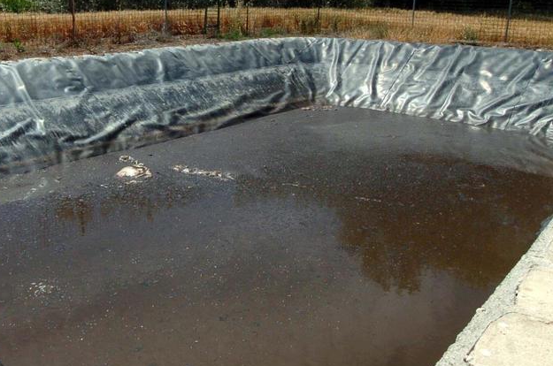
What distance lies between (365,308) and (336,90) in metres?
7.39

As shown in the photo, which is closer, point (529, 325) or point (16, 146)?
point (529, 325)

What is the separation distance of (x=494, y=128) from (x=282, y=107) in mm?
3267

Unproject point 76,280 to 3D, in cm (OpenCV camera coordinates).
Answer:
(-147, 72, 426)

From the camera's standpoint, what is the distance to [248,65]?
1045cm

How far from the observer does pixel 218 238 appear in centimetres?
511

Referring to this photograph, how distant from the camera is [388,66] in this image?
11.1 m

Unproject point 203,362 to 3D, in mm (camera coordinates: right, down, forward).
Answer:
(-436, 1042, 3559)

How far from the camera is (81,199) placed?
226 inches

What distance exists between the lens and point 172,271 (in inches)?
177

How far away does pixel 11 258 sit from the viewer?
14.7 ft

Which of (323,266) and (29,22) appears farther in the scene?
(29,22)

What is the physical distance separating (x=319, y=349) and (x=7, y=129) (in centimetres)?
465

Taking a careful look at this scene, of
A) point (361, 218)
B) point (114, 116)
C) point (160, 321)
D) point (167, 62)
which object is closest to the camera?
point (160, 321)

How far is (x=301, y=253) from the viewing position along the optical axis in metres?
4.97

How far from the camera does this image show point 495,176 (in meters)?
7.28

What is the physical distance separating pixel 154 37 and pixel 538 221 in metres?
7.99

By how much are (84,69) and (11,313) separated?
4.90 meters

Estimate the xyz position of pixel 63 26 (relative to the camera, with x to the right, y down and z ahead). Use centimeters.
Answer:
(-392, -287, 1025)

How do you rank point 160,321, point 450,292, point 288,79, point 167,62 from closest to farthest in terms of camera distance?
point 160,321 < point 450,292 < point 167,62 < point 288,79

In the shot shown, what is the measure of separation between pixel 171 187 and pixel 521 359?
439cm

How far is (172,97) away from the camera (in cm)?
867

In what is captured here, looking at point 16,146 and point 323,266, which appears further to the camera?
point 16,146
